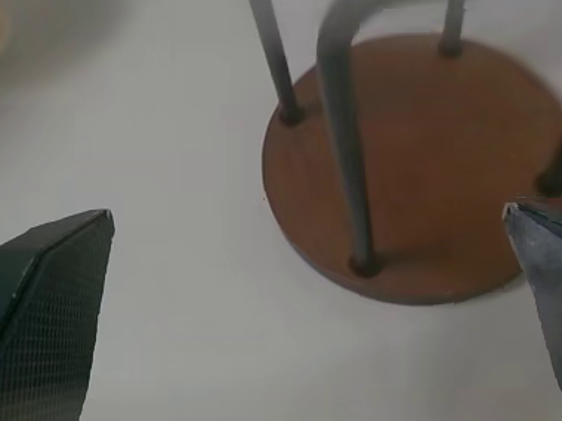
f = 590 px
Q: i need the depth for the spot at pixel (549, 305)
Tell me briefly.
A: From where the picture was taken, the spot at pixel (549, 305) is about 9.2cm away.
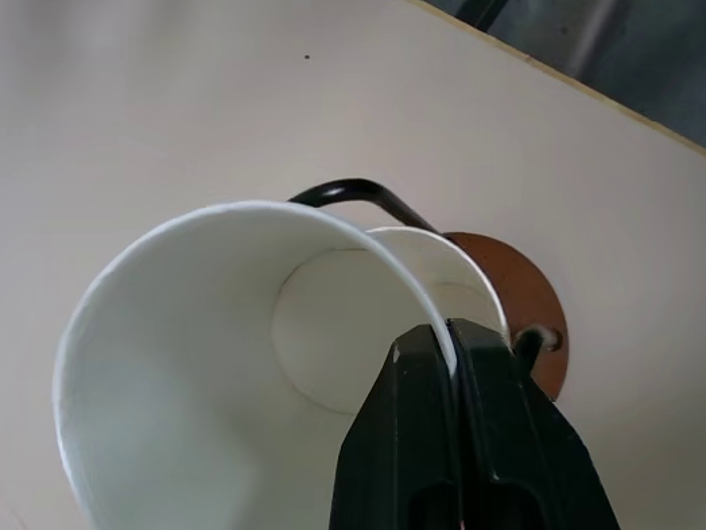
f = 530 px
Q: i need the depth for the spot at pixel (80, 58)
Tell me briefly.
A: From where the picture was taken, the spot at pixel (80, 58) is about 35.5cm away.
